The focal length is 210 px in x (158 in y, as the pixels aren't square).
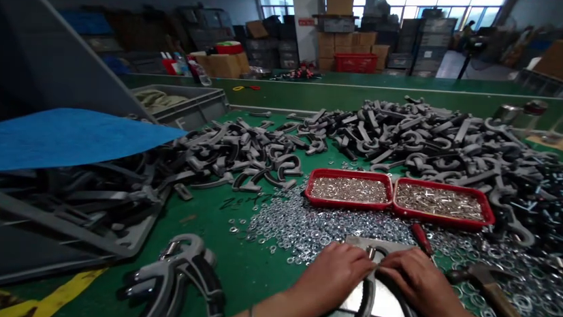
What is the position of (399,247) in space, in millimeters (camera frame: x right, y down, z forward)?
(226, 230, 367)

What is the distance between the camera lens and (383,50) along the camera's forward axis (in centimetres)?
357.2

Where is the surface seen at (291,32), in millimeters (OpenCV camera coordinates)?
(355, -5200, 6673)

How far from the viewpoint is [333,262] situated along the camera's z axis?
0.310 meters

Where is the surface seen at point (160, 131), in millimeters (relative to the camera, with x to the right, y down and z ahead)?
(-271, -85, 595)

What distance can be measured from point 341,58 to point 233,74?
2.277m

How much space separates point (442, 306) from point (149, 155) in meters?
0.708

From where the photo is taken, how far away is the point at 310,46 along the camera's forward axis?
4121 mm

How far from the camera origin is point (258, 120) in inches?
41.11

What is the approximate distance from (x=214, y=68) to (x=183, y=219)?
159.0cm

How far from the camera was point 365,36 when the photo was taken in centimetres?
350.8

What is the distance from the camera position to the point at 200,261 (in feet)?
1.223

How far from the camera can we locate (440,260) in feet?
1.134

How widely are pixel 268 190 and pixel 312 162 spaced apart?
19.2cm

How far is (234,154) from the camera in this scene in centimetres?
69.9

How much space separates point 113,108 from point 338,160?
590mm

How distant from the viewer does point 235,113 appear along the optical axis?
1.153 metres
